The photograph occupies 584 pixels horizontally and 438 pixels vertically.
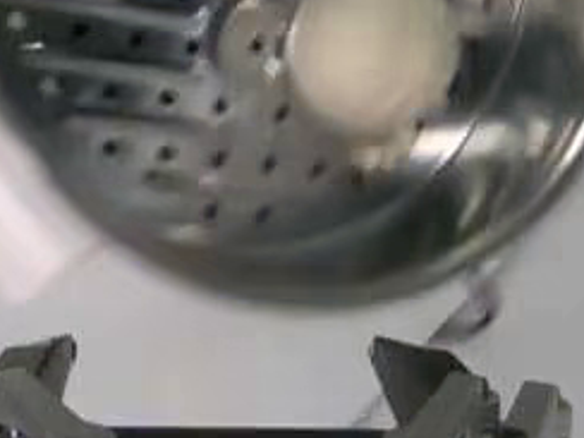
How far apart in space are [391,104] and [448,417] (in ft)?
0.579

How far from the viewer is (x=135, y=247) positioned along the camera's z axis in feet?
0.839

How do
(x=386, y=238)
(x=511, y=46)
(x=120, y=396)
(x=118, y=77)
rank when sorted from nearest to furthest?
(x=118, y=77) → (x=386, y=238) → (x=511, y=46) → (x=120, y=396)

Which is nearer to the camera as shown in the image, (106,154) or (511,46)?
(106,154)

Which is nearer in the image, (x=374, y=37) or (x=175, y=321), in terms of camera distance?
(x=374, y=37)

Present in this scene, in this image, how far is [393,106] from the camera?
329 millimetres

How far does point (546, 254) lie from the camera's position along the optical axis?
2.084 ft

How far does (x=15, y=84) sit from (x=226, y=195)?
0.104 m

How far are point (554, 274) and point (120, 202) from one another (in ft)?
1.380

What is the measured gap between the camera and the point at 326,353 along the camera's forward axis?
0.566 metres

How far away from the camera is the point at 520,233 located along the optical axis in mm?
330

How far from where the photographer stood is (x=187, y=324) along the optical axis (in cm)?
51.2

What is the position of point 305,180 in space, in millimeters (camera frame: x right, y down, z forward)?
(5, -18, 362)

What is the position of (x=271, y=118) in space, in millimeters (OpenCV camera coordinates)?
(-10, -45, 349)

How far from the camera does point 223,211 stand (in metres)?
0.350

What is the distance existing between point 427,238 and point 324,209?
0.057 m

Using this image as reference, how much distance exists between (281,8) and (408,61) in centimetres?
6.2

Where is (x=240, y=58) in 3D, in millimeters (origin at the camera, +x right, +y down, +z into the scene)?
(-23, -70, 337)

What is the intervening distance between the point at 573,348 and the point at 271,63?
43.4 cm

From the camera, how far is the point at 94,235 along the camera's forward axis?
0.872 feet

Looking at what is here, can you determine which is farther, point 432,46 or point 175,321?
point 175,321

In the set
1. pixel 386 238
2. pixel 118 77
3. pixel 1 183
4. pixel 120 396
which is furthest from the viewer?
pixel 120 396

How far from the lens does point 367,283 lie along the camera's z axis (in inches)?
11.97
